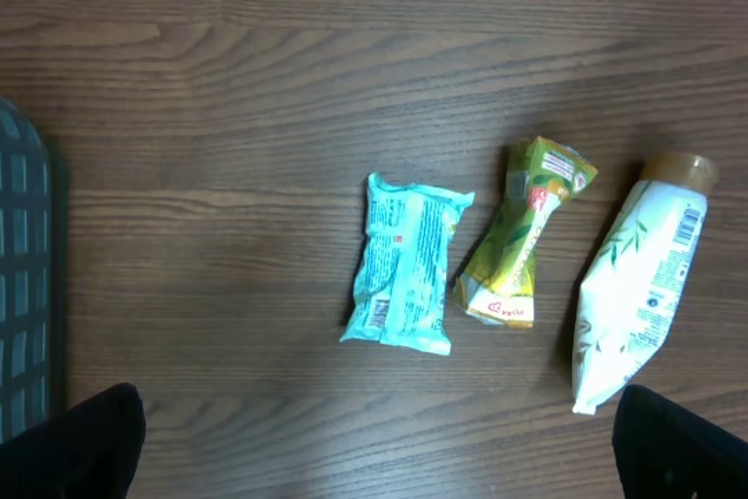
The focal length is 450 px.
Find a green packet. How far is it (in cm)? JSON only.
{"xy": [550, 173], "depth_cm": 29.5}
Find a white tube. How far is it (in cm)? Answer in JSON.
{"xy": [633, 283], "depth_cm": 33.3}
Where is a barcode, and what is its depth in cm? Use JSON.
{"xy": [691, 214], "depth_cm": 32.0}
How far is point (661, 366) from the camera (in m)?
0.375
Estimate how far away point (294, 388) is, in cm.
35.6
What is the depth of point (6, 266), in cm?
24.8
